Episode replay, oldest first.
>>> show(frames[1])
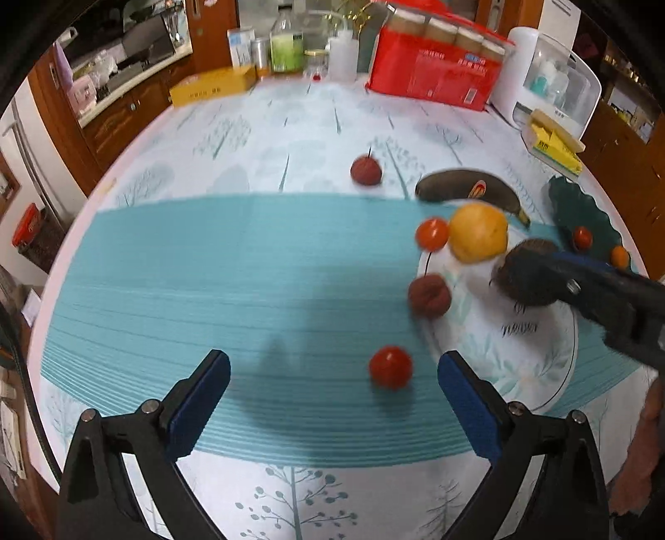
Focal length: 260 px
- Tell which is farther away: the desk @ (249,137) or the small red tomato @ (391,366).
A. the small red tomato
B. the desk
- B
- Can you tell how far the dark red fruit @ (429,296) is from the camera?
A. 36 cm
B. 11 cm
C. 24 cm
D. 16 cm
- D
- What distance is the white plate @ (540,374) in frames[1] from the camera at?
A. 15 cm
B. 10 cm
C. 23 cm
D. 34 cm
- A
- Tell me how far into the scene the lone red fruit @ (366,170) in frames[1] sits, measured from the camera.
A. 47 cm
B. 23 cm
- B
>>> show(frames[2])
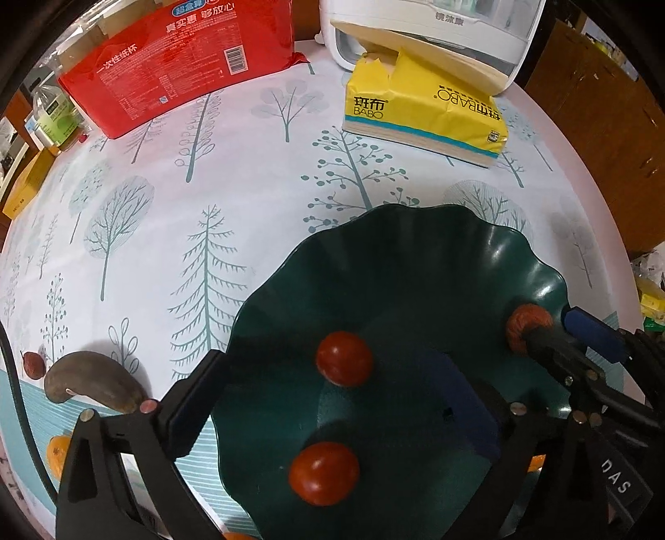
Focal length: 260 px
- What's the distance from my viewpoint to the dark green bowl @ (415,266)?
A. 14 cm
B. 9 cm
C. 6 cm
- A
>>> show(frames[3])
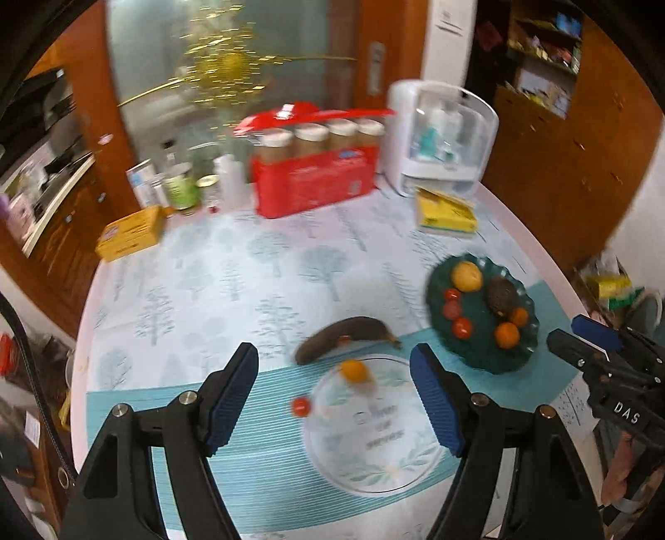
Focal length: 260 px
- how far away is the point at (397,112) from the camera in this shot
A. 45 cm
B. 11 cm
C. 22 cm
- A
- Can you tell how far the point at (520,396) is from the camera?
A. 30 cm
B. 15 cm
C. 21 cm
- A
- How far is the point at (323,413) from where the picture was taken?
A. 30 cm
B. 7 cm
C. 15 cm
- A
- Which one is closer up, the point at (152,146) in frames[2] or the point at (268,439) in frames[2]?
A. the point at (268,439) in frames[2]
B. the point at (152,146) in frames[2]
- A
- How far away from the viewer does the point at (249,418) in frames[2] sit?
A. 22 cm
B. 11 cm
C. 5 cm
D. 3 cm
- B
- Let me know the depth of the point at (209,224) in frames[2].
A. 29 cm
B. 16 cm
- B
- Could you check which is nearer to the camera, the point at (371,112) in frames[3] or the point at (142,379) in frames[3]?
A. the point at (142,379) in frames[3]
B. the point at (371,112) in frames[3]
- A
